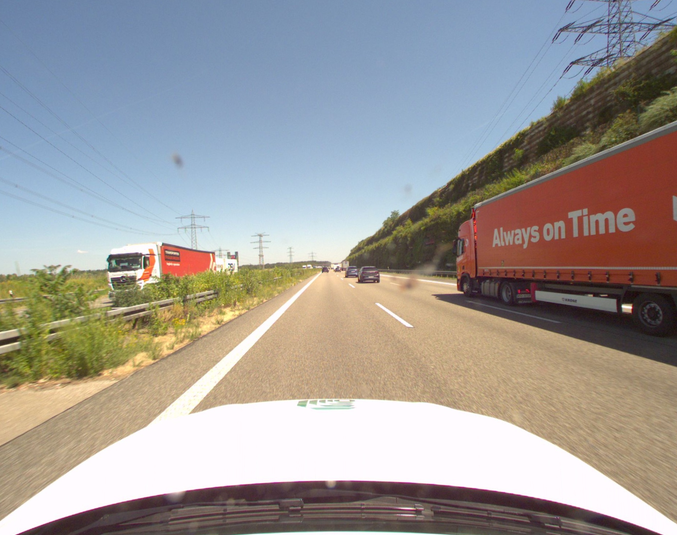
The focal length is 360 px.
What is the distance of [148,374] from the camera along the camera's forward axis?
16.6ft

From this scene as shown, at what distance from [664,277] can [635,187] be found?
1.90 metres

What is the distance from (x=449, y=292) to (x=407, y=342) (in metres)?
13.4

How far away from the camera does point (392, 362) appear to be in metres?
5.64

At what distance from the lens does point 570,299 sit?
985cm

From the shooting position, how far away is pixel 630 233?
25.7ft

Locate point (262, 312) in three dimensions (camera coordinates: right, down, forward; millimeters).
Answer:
(-2642, 1534, 12062)

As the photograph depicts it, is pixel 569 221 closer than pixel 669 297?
No

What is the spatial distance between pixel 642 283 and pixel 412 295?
35.0ft

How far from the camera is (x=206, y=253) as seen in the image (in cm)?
3632

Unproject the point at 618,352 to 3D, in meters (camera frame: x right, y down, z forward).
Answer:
(4.56, 1.37, 6.09)

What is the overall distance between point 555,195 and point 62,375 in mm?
11889

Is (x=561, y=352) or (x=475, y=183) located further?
(x=475, y=183)

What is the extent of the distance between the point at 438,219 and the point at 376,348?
5010cm

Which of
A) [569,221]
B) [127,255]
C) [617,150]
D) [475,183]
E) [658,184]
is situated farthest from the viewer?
[475,183]

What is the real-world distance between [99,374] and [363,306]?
9570 mm

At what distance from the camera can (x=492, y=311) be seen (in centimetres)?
1156

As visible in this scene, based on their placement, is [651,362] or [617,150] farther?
[617,150]

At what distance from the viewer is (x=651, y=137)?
23.8 feet

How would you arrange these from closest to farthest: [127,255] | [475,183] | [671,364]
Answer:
[671,364] < [127,255] < [475,183]

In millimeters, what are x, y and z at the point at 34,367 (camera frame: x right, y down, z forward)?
(-4623, 1493, 5172)

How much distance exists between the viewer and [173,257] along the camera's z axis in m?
28.0

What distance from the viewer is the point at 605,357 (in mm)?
5722
